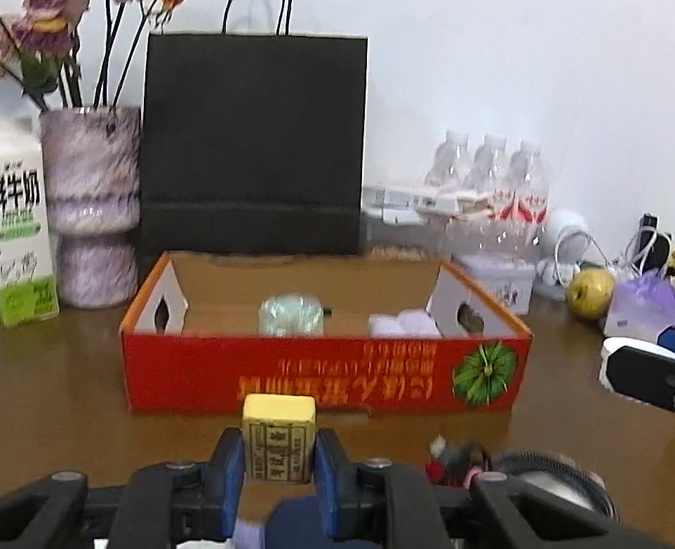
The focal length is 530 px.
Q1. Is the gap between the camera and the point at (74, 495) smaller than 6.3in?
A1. yes

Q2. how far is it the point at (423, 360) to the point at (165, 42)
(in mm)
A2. about 434mm

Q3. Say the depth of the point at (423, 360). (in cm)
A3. about 39.8cm

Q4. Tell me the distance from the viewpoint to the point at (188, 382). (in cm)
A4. about 37.5cm

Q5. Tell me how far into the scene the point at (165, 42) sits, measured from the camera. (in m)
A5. about 0.525m

